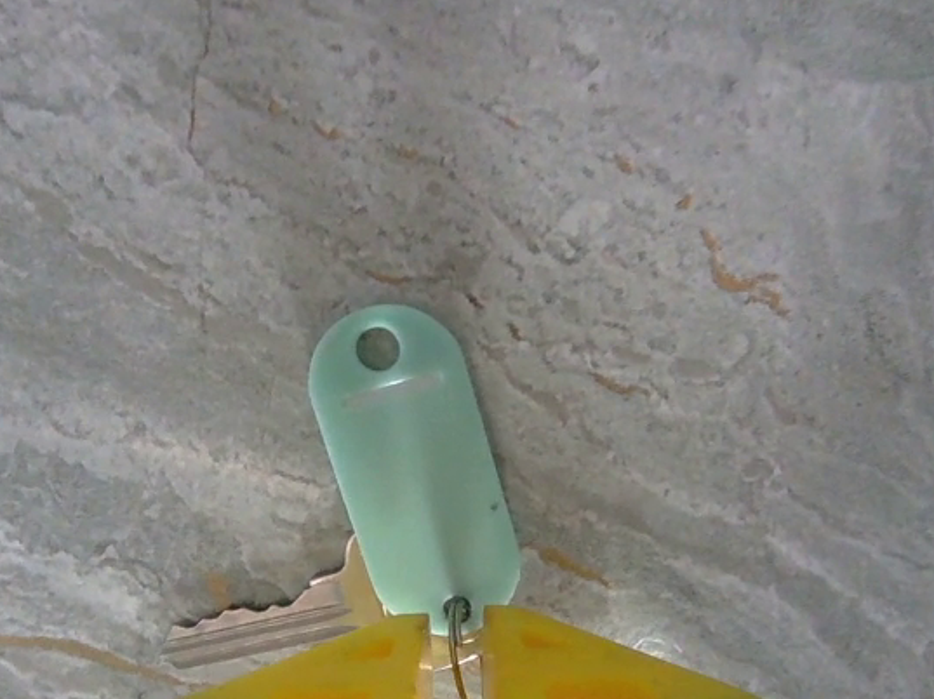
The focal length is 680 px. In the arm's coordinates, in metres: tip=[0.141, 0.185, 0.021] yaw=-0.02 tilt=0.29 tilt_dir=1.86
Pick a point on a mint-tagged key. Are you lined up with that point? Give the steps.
Mint-tagged key: at (409, 465)
Where the gripper would land: (462, 618)
Offset right in the image ≈ -0.006 m
Offset up in the image ≈ 0.024 m
Image right, in the arm's axes = (cos(yaw), sin(yaw)) = (cos(-0.02), sin(-0.02)) = (1.000, -0.020)
Image up, in the arm's axes = (-sin(yaw), cos(yaw)) = (0.020, 1.000)
Move = offset right × image right + offset up × image up = -0.006 × (1.000, -0.020) + 0.024 × (0.020, 1.000) = (-0.006, 0.024) m
Goal = tip + move = (0.141, 0.185) + (-0.006, 0.024) = (0.135, 0.209) m
Length of the move = √((-0.006)² + 0.024²) = 0.025 m
Lined up (within 0.02 m)? 0.025 ≥ 0.02, so no
